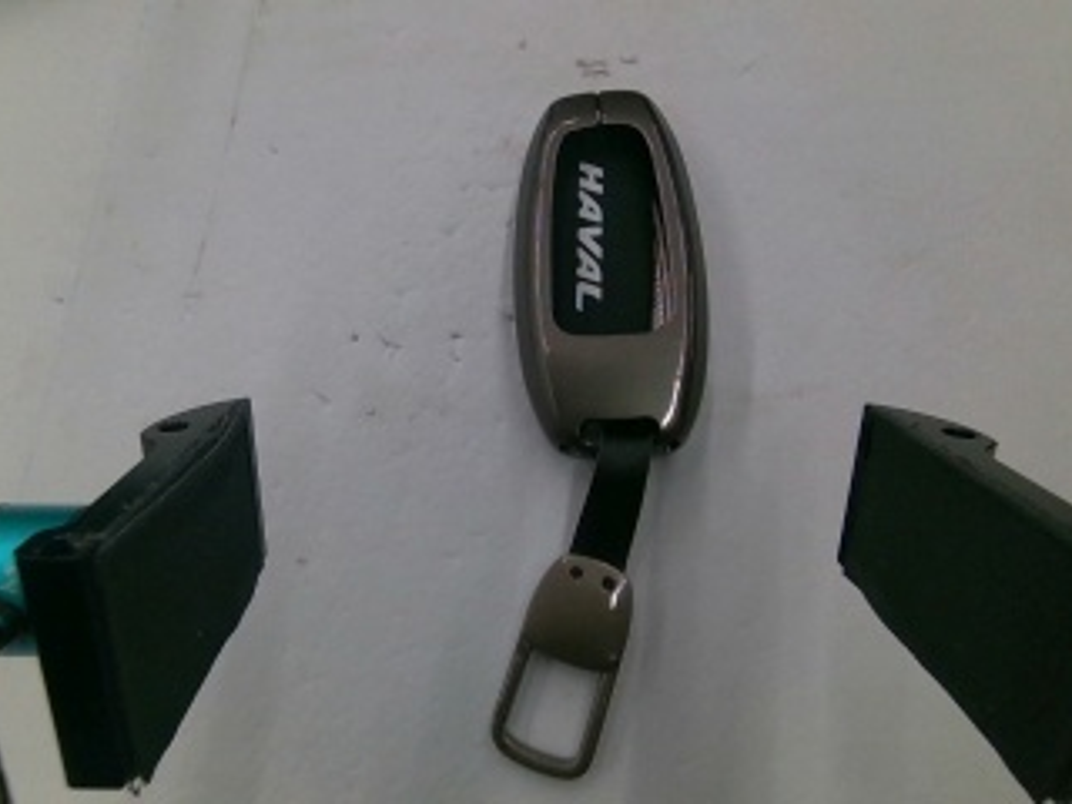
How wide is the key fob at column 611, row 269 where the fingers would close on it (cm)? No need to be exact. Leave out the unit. 4
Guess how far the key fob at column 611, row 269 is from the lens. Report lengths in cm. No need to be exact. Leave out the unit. 16
